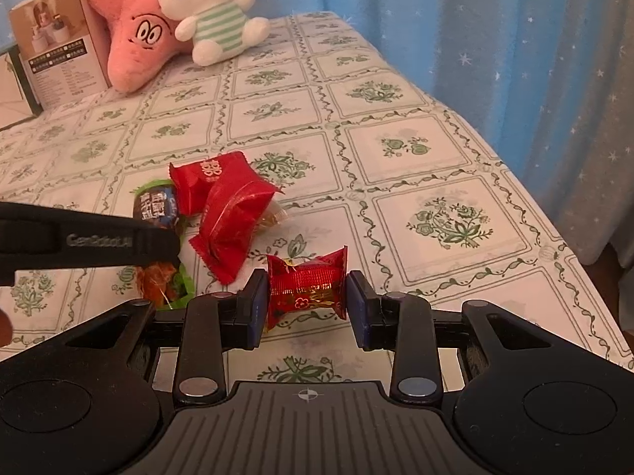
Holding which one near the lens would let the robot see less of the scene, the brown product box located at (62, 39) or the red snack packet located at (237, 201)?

the brown product box

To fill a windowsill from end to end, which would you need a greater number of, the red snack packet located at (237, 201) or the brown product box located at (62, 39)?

the red snack packet

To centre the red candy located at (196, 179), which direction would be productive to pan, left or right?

left

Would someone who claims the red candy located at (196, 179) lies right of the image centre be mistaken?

yes

